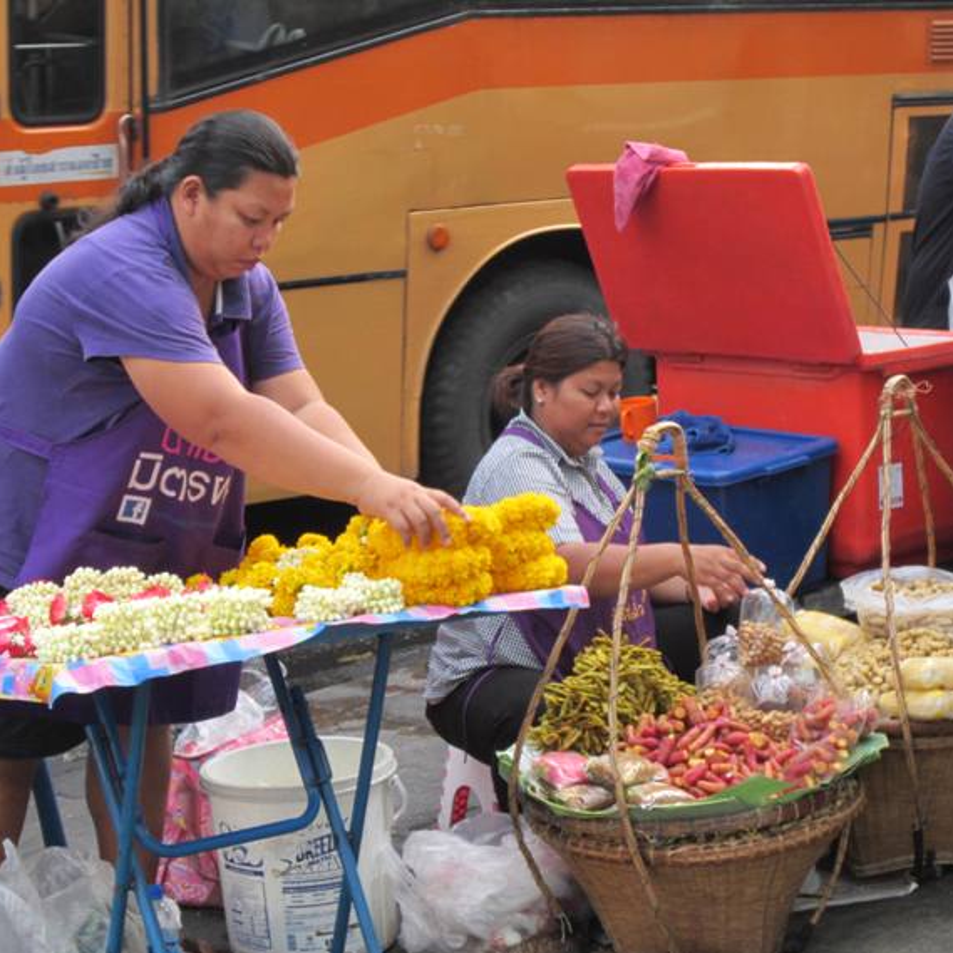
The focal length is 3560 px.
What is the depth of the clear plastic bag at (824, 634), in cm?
812.2
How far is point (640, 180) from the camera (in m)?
10.480
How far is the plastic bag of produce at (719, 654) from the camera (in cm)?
771.4
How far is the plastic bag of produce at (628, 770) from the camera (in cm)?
682.4
